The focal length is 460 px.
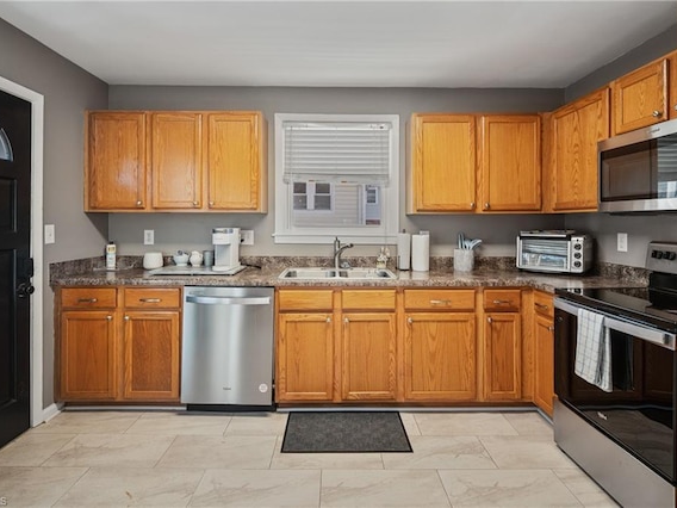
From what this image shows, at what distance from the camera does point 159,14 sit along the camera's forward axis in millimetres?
2521

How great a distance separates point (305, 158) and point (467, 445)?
2.40 metres

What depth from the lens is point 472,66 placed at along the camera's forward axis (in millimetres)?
3265

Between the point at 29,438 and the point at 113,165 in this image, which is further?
the point at 113,165

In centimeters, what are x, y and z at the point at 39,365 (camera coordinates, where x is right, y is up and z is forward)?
(-188, -70, 292)

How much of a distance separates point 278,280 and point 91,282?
1.23 m

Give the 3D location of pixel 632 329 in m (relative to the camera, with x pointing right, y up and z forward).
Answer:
(1.24, -0.32, 1.97)

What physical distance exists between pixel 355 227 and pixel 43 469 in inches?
101

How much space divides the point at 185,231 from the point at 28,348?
137 cm

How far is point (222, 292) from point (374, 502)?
158 centimetres

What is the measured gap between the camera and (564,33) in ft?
9.02

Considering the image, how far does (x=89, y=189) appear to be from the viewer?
11.2 ft

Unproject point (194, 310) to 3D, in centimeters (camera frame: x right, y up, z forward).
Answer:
(-95, -37, 306)

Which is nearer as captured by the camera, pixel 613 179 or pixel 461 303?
pixel 613 179

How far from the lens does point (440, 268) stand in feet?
12.3

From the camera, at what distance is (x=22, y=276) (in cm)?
277

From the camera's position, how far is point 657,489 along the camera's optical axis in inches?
72.7

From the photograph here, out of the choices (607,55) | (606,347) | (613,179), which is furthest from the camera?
(607,55)

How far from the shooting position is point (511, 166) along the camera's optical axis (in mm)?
3471

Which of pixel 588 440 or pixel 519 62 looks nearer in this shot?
pixel 588 440

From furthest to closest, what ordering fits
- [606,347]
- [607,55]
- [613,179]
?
[607,55] → [613,179] → [606,347]

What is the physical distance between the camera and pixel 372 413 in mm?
3143

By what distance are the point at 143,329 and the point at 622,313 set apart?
9.09ft
